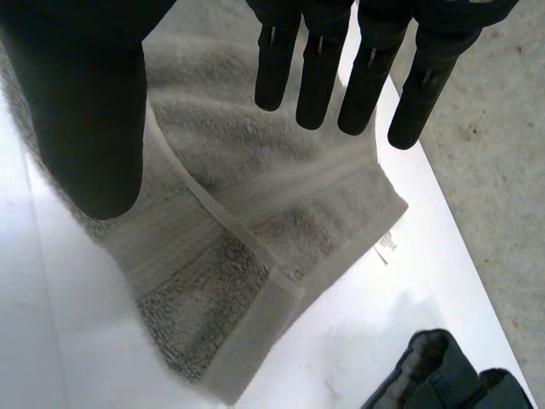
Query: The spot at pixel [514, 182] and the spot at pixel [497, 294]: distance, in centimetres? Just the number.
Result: 17
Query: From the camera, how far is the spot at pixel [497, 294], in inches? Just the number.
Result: 20
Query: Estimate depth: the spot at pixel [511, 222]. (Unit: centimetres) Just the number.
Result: 48
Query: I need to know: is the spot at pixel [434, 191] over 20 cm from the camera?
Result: Yep.
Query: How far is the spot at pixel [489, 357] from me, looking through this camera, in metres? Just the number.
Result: 0.44
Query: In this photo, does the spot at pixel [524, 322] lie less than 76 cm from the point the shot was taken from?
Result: Yep.
